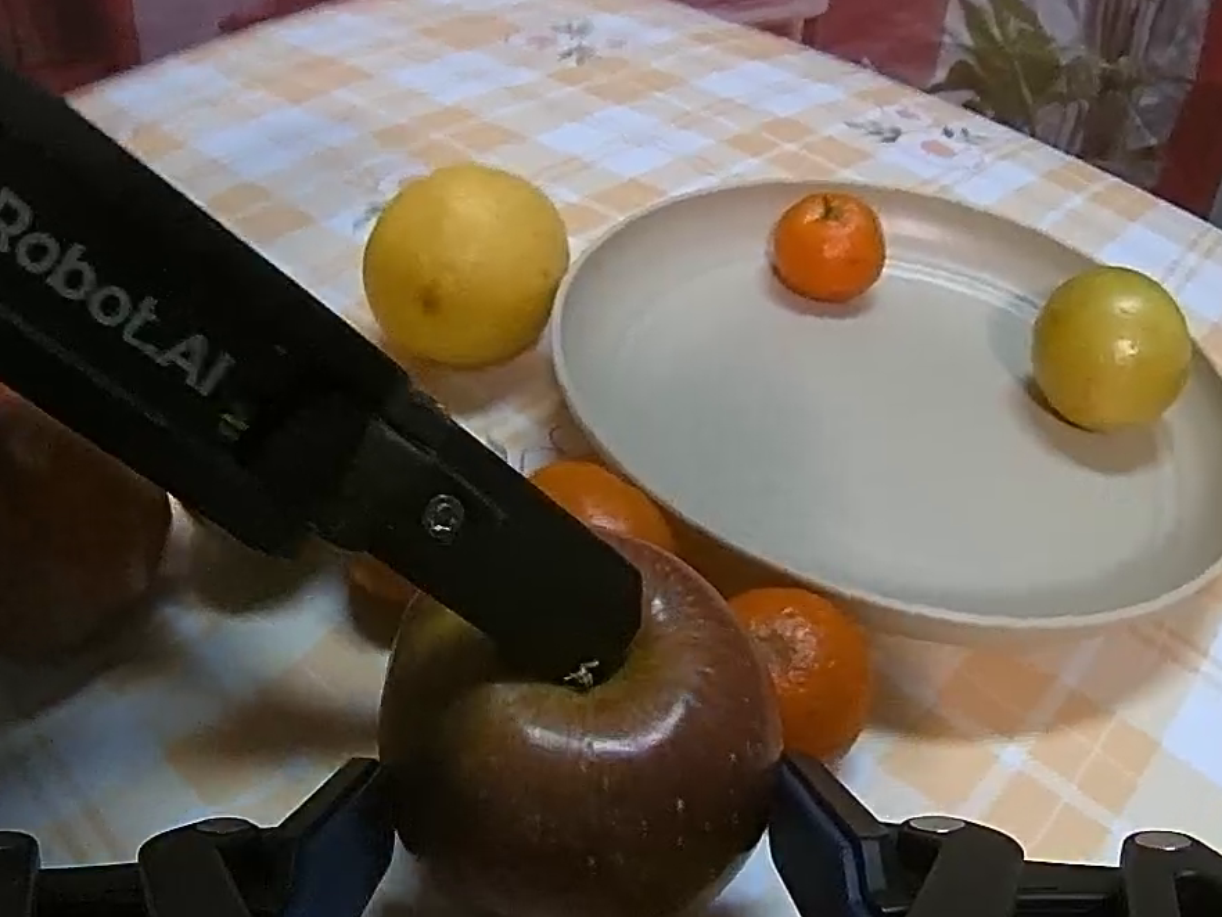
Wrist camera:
Would the dark red apple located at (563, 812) lead if the yellow lemon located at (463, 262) and the dark red apple got reeled in toward the camera together?
Yes.

First claim: the yellow lemon is closer to the camera than the dark red apple. Second claim: the dark red apple is closer to the camera than the yellow lemon. Which should be accepted, the second claim or the first claim?
The second claim.

